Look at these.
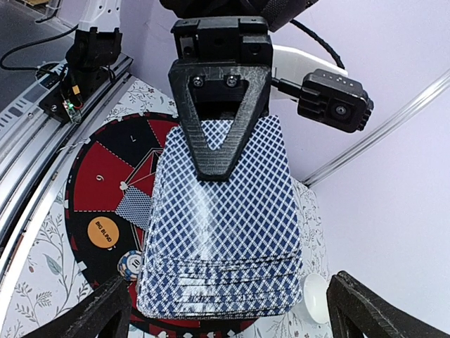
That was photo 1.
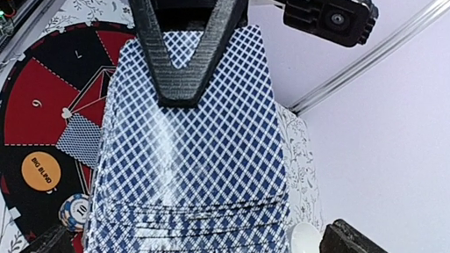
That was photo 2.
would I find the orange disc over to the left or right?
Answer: Left.
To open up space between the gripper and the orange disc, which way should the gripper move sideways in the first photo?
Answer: Right.
